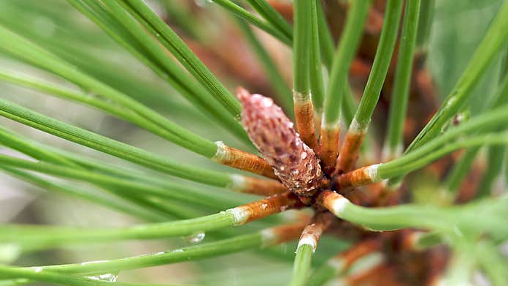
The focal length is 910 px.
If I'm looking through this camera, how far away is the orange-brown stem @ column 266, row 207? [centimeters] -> roughly 13.5 centimeters
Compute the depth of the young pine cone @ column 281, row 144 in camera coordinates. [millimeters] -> roughly 124 millimeters
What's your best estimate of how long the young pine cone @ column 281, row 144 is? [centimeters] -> roughly 1.7 centimeters
